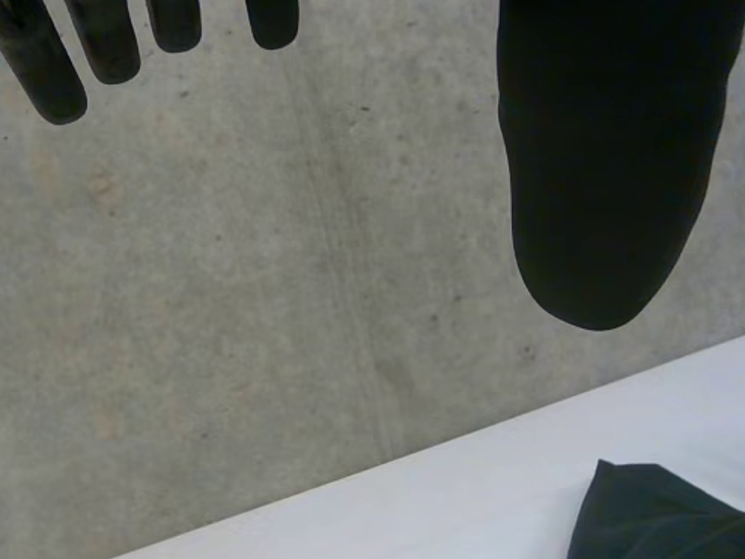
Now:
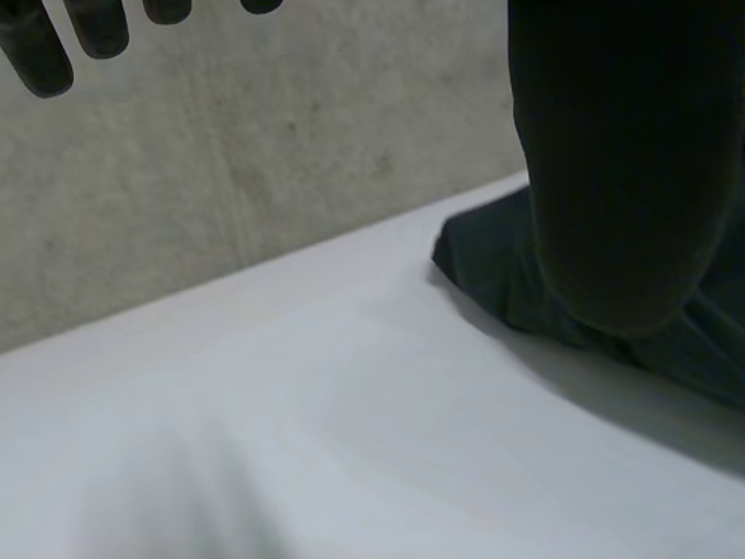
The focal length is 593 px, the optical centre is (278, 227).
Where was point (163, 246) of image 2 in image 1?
[309, 437]
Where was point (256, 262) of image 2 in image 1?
[399, 454]
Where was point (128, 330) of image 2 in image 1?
[279, 530]
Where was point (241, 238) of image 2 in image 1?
[385, 429]
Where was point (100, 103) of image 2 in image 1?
[257, 300]
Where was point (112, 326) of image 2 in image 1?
[260, 521]
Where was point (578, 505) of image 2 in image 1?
out of view
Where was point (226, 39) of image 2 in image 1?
[373, 238]
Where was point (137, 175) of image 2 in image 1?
[288, 367]
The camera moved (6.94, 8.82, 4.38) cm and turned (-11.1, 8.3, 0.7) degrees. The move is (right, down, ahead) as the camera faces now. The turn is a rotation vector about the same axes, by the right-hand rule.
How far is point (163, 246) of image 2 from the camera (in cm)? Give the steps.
Match in image 1: (309, 437)
Lens distortion: small
Without the rotation = (309, 437) rotated by (11.1, -8.3, -0.7) degrees = (225, 315)
Parallax in y = 315 - 246 = 69 px
Pixels from centre = 315 - 227 = 88 px
Depth = (focal length × move down - pixels from centre × move ahead) / parallax = (593 × 8.82 - 88 × 4.38) / 69 = (5230.26 - 385.44) / 69 = 4844.82 / 69 = 70.2 cm
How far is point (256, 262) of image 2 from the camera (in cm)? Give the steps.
Match in image 1: (399, 454)
Lens distortion: small
Without the rotation = (399, 454) rotated by (11.1, -8.3, -0.7) degrees = (309, 326)
Parallax in y = 326 - 262 = 64 px
Pixels from centre = 326 - 227 = 99 px
Depth = (focal length × move down - pixels from centre × move ahead) / parallax = (593 × 8.82 - 99 × 4.38) / 64 = (5230.26 - 433.62) / 64 = 4796.64 / 64 = 74.9 cm
